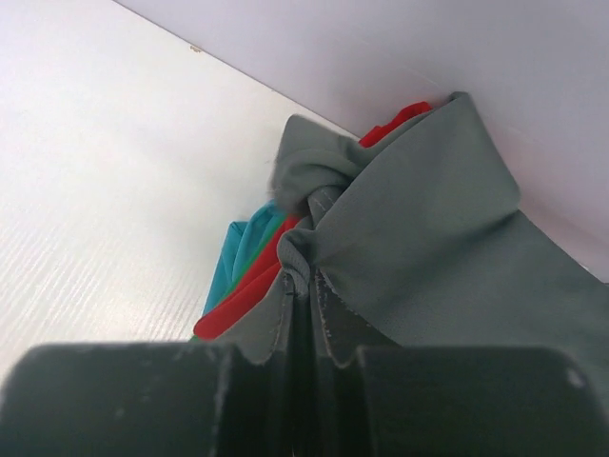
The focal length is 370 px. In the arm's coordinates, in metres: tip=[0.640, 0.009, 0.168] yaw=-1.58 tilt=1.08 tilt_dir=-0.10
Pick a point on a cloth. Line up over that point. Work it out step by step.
Cloth: at (425, 247)
Spot straight below the gripper: (270, 290)
Error right in the image ~ 0.086 m
Error up in the image ~ 0.023 m
Image right, in the arm's axes = (cos(yaw), sin(yaw)) = (cos(-1.58), sin(-1.58)) = (-0.009, -1.000)
Image up, in the arm's axes = (-sin(yaw), cos(yaw)) = (1.000, -0.009)
Move = error right * image right + error up * image up = 0.086 * (-0.009, -1.000) + 0.023 * (1.000, -0.009) = (0.022, -0.086) m
Goal = tip + move = (0.640, 0.009) + (0.022, -0.086) = (0.662, -0.077) m
Length of the move = sqrt(0.022**2 + (-0.086)**2) = 0.089 m
Lined up already (within 0.02 m)? 0.089 >= 0.02, so no
